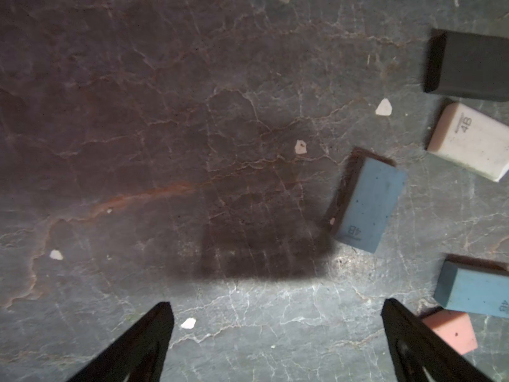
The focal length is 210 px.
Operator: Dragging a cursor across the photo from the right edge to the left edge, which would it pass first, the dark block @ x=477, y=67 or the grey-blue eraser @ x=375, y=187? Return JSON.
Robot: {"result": "the dark block"}
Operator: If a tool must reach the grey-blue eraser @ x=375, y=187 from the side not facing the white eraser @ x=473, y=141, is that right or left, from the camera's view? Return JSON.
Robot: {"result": "left"}
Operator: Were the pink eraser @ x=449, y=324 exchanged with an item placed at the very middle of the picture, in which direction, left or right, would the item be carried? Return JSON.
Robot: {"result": "right"}
